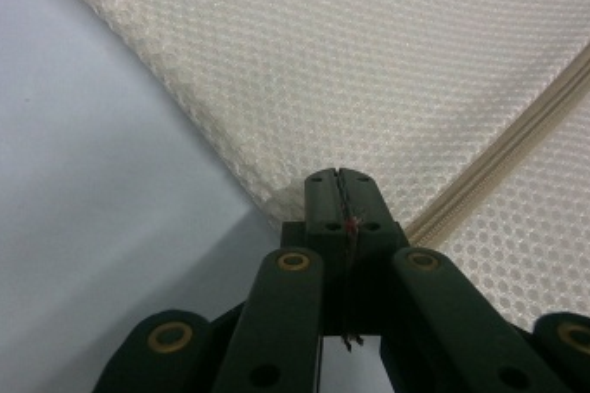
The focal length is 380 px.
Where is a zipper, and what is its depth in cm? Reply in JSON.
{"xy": [540, 104], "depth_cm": 13.4}
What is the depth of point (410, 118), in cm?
12.3
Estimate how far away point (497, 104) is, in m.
0.130
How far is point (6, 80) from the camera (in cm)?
10.6
